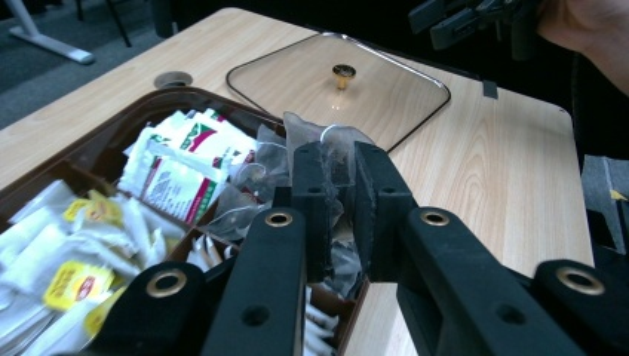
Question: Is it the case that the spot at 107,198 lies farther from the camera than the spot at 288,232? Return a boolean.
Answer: true

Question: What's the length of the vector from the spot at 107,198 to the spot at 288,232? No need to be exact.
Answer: 239 millimetres

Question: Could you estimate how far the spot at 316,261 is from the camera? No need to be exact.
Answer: 87 millimetres

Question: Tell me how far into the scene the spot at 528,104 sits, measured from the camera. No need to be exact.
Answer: 477 millimetres

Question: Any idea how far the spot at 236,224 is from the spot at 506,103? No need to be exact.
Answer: 442 millimetres

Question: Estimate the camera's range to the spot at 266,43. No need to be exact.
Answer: 522 millimetres

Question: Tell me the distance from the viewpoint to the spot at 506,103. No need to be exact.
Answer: 475 millimetres

